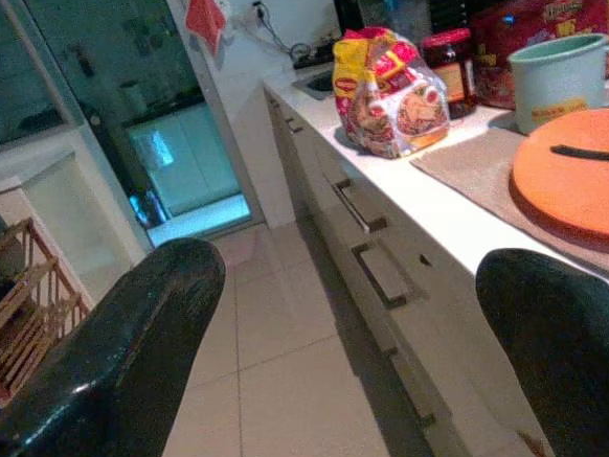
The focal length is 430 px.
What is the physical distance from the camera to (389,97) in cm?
47.4

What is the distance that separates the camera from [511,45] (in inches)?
19.31

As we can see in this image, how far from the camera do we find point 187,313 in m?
0.082

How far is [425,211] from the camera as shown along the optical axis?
365 millimetres

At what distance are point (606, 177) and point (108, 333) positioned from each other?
1.178 ft

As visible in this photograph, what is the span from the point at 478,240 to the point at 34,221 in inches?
56.61

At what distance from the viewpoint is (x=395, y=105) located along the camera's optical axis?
477 mm

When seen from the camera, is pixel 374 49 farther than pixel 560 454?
Yes

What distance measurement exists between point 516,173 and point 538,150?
5.5cm

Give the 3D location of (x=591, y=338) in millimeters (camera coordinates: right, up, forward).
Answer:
(43, -17, 63)

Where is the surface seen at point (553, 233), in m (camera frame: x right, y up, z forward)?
(0.162, -0.003, 0.273)

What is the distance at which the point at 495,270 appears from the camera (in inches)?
3.64

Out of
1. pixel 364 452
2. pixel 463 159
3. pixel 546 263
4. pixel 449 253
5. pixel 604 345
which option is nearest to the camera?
pixel 604 345

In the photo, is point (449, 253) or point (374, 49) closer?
point (449, 253)

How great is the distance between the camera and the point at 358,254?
701 millimetres

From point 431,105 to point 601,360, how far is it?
47.4 centimetres

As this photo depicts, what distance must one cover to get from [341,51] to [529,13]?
22.2 cm

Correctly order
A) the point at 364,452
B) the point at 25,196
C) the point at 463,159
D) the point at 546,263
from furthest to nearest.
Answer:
the point at 25,196 > the point at 364,452 > the point at 463,159 > the point at 546,263

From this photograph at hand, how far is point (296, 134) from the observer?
1.051 metres

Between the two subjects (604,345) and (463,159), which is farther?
(463,159)

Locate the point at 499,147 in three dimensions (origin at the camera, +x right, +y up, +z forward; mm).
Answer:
(200, 83, 430)

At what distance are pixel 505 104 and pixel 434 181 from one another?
20.3cm

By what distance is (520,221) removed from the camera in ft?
0.980
